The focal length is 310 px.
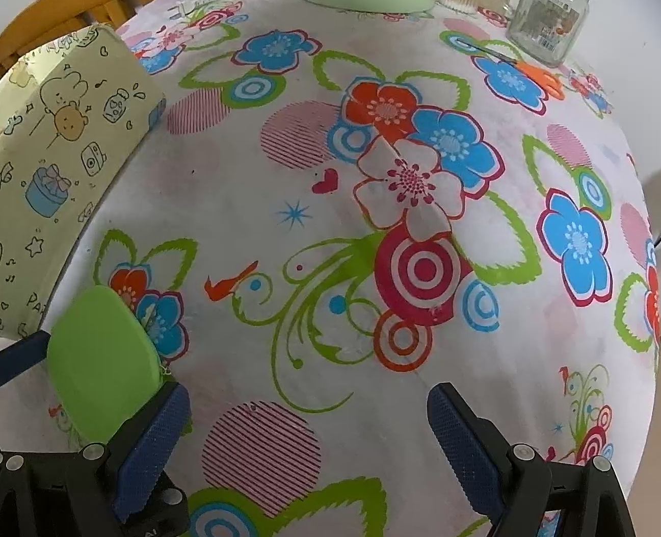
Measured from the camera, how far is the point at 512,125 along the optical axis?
204 mm

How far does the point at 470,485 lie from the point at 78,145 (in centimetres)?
24.9

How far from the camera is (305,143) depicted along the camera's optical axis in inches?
7.40

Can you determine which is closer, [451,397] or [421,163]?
[451,397]

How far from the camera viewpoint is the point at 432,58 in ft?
0.755

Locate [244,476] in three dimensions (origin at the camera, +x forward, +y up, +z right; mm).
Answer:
(124, -100, -41)

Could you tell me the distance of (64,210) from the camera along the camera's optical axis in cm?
14.4

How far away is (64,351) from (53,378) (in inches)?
0.80

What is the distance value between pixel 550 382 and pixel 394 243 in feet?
0.402

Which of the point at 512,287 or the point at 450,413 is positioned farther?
the point at 512,287

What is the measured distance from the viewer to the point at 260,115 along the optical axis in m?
0.198

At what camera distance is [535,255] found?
0.165m

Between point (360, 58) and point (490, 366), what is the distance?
25.0 cm

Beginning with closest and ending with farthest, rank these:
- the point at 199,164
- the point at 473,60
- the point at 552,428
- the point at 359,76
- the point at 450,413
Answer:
the point at 450,413 → the point at 552,428 → the point at 199,164 → the point at 359,76 → the point at 473,60

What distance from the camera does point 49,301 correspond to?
0.152 m

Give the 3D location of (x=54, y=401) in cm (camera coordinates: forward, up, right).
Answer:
(12.9, -8.1, -17.8)

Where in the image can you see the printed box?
(39,169)

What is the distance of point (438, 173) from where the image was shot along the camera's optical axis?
0.597 feet
